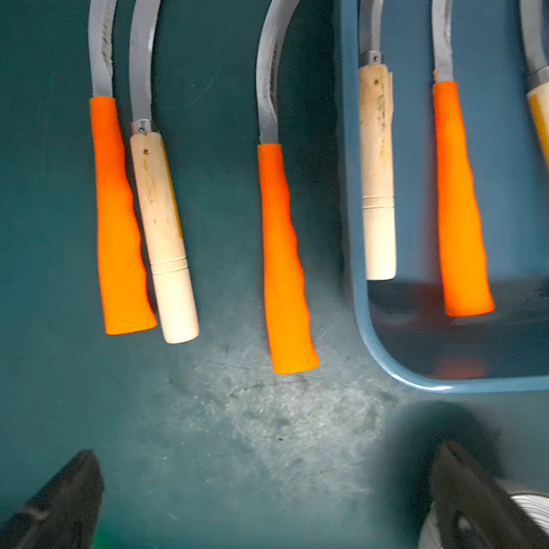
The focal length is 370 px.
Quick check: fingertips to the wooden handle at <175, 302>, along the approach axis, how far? 14.3 centimeters
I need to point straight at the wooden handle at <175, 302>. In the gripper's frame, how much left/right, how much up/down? 5.0 centimeters left; 3.5 centimeters down
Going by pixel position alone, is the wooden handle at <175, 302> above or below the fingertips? above
